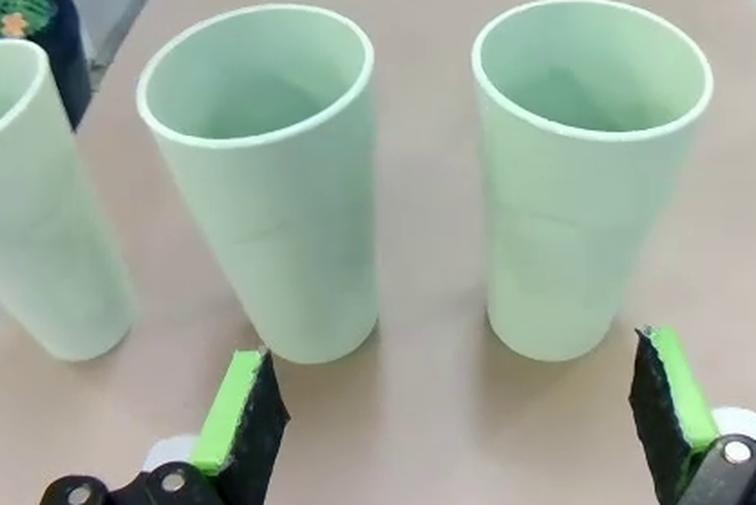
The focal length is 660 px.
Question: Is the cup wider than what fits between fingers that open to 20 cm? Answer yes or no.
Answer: No.

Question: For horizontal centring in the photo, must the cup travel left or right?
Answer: Left.

